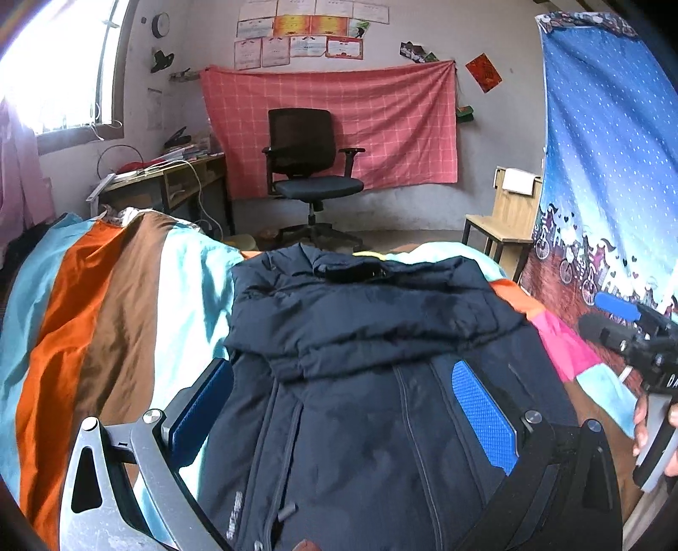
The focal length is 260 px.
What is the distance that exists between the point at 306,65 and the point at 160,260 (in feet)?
5.890

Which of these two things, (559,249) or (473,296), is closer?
(473,296)

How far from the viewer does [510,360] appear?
0.335 meters

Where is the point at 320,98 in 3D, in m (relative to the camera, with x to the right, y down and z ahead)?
(-0.142, -1.323, 1.495)

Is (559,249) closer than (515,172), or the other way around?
(559,249)

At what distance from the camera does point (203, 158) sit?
113.0 cm

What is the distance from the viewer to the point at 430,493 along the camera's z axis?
6.90 inches

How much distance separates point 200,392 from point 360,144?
6.549 ft

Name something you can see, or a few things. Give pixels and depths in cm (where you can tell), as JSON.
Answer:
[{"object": "black office chair", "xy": [312, 170], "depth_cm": 167.2}, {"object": "striped quilt", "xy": [106, 305]}, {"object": "dark navy padded jacket", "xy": [373, 382], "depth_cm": 31.1}, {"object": "bright window", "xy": [55, 64]}, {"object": "blue dotted curtain", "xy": [610, 170]}, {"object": "cluttered desk", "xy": [165, 178], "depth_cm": 74.0}]

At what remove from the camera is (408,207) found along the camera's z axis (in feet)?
6.813

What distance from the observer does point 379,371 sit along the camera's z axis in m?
0.325

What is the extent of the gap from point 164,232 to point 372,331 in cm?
56.9

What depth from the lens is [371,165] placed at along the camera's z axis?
1.829 m

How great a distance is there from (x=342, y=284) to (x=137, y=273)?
18.45 inches

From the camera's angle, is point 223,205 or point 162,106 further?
point 223,205

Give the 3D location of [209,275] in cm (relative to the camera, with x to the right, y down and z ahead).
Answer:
(-26.7, -2.1, 48.4)

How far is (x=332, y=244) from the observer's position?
187.2cm

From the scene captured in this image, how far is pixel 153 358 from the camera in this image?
1.190 feet
